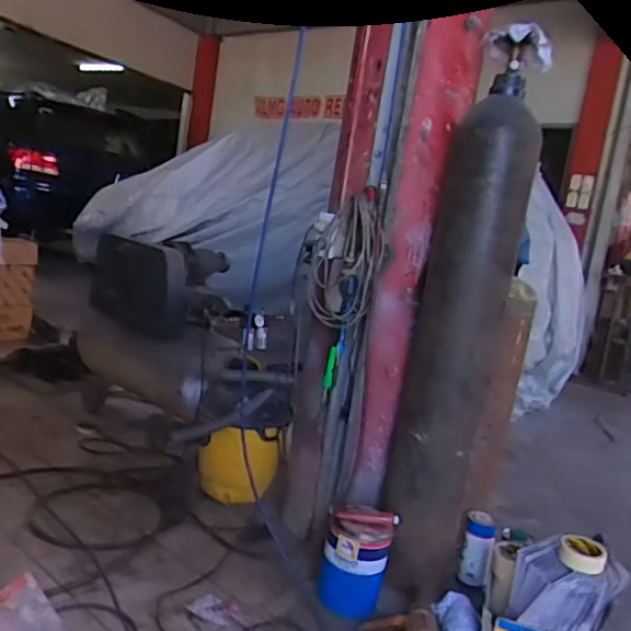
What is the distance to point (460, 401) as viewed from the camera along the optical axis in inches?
63.56

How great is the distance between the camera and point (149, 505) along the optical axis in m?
1.99

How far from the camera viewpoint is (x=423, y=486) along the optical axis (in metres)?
1.66

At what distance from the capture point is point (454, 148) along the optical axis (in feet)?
5.41

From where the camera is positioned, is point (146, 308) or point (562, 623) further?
point (146, 308)

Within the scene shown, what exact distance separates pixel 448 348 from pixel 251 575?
847 mm

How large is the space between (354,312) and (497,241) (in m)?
0.42

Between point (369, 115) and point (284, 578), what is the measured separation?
4.337ft

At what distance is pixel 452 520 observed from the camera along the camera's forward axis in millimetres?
1784

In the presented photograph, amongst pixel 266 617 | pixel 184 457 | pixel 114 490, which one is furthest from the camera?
pixel 184 457

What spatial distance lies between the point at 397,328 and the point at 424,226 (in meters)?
0.30

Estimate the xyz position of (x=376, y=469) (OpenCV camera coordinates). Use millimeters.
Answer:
(180, 456, 1811)

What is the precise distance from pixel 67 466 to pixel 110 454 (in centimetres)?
16.7

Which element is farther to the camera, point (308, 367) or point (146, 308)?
point (146, 308)

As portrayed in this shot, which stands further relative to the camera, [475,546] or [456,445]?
[475,546]

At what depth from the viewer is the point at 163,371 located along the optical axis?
258.2cm

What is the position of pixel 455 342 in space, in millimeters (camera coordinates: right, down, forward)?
(364, 70, 1591)

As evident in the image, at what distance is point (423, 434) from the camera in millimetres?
1649

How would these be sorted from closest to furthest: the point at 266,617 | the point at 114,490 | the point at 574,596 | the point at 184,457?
the point at 574,596, the point at 266,617, the point at 114,490, the point at 184,457

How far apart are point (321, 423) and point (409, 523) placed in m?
0.37

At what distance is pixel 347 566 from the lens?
1.55 metres

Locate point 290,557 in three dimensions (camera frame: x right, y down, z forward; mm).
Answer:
(-71, 700, 1771)

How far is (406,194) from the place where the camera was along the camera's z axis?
68.02 inches
